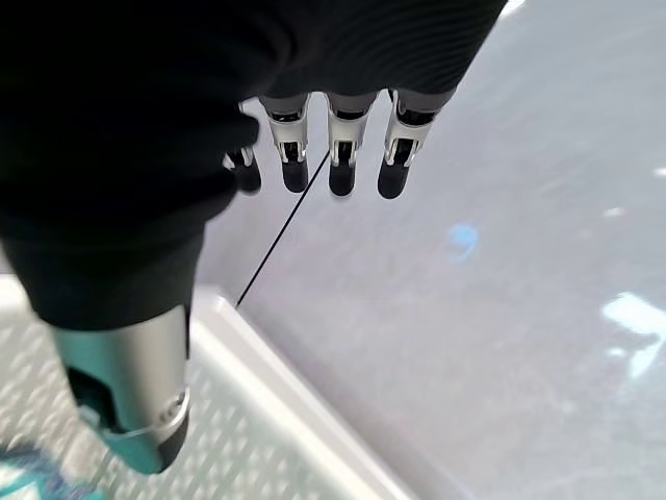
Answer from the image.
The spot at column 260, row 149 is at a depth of 22.4in.
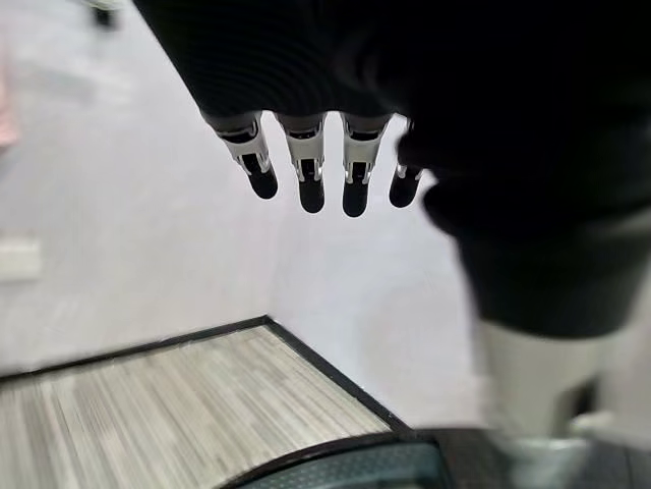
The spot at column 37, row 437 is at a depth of 22.3in.
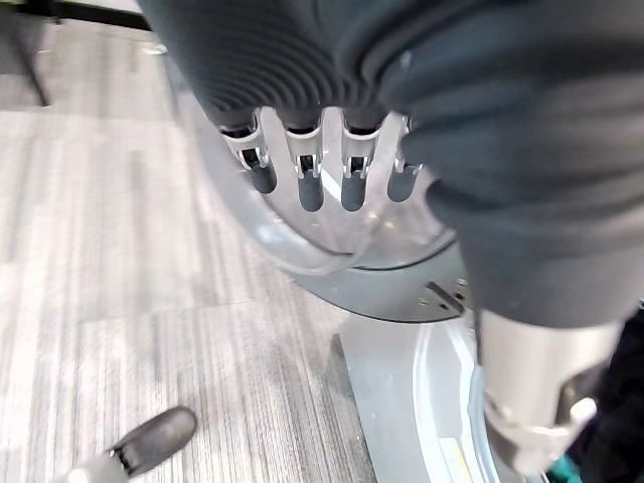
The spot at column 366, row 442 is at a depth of 21.8in.
